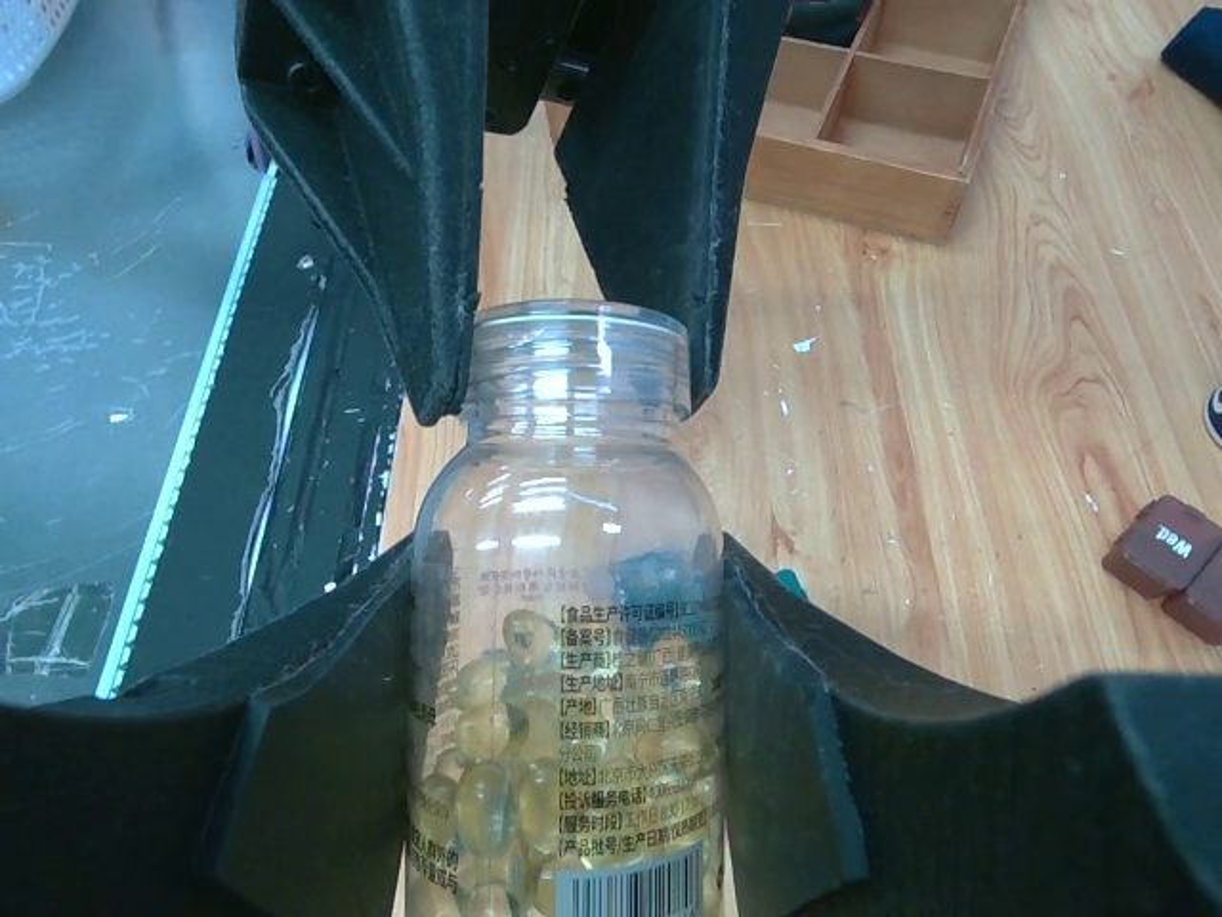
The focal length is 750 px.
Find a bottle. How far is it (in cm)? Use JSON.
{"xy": [566, 648], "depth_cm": 9.8}
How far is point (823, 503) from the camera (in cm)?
36.7
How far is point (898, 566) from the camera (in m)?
0.349
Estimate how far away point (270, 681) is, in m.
0.077
